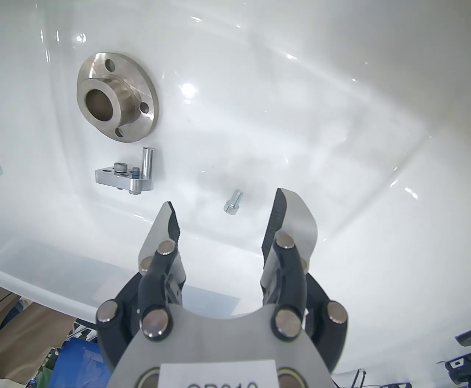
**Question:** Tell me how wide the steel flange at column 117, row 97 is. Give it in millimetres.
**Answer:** 63 mm

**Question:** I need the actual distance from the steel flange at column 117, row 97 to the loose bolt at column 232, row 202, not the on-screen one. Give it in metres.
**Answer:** 0.116 m

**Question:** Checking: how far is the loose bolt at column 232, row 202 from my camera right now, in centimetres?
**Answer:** 16.6 cm

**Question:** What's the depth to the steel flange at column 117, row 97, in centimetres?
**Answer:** 10.7 cm

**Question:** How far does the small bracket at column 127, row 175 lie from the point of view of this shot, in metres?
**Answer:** 0.150 m

